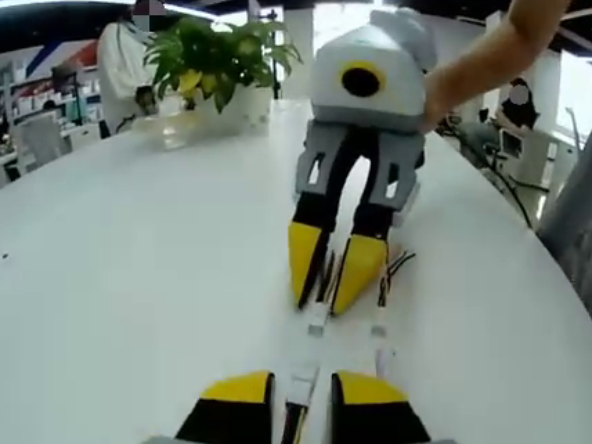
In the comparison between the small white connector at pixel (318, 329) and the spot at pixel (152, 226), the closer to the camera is the small white connector at pixel (318, 329).
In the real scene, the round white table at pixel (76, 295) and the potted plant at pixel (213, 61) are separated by 56 cm, point to point.
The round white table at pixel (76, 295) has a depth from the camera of 18 cm.
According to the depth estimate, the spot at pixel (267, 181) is 38 cm from the camera.
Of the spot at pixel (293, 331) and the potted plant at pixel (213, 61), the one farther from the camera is the potted plant at pixel (213, 61).
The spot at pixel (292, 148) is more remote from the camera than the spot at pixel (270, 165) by 9 cm.
